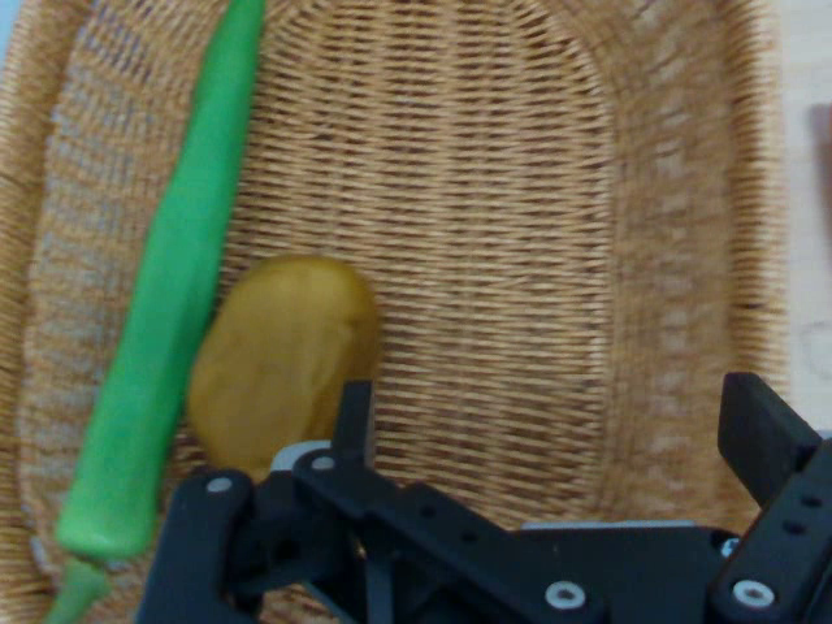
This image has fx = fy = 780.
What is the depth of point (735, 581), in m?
0.096
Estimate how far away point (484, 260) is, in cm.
31.0
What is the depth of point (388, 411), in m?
0.304
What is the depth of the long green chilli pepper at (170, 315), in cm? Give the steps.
Actual size: about 2.7 cm
Opposite edges: (131, 305), (206, 325)
Size in pixels = sqrt((206 - 131)^2 + (325 - 305)^2) = 78 px
Distance from the camera = focal length * actual size / size in pixels = 780 * 2.7 / 78 = 27.0 cm
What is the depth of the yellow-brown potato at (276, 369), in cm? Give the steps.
Actual size: about 8.2 cm
Opposite edges: (210, 461), (350, 267)
Size in pixels = sqrt((350 - 210)^2 + (461 - 267)^2) = 239 px
Distance from the camera = focal length * actual size / size in pixels = 780 * 8.2 / 239 = 26.8 cm
